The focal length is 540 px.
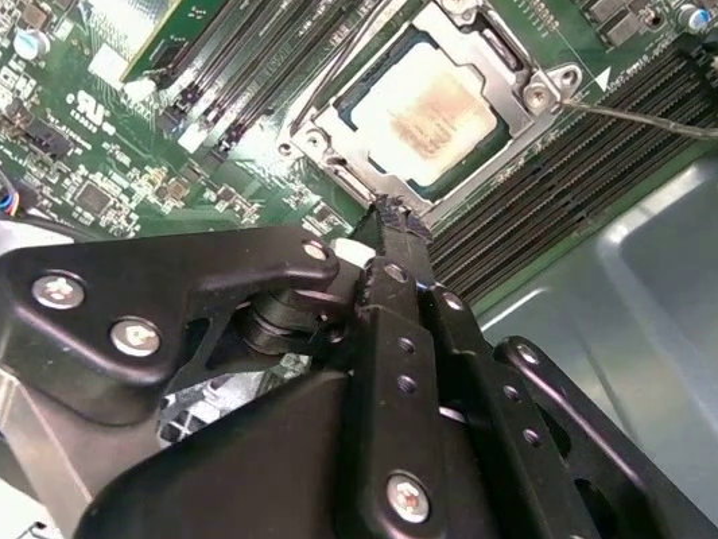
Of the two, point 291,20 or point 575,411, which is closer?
point 575,411

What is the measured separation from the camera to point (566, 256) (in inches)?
9.25

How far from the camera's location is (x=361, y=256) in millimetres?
132

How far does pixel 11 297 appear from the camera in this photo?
6.4 centimetres

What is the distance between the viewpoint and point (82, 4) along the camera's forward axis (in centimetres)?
18.3

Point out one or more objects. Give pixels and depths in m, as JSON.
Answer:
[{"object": "cpu cover", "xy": [504, 57], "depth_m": 0.187}]

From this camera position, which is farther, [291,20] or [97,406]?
[291,20]

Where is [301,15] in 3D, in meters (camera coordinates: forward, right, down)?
(0.182, -0.020, -0.087)

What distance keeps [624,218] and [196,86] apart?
179 mm

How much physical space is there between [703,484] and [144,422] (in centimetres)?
14.4

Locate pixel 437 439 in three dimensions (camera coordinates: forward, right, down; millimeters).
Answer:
(75, 11, 24)

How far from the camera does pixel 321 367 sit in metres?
0.108

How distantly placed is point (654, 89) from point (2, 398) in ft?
0.710

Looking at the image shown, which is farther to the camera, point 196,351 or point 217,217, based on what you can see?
point 217,217

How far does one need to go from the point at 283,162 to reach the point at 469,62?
80 millimetres

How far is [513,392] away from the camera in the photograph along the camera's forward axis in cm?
9.4

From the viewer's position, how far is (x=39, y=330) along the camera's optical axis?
0.063 metres

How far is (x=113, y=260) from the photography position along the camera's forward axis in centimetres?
7.9
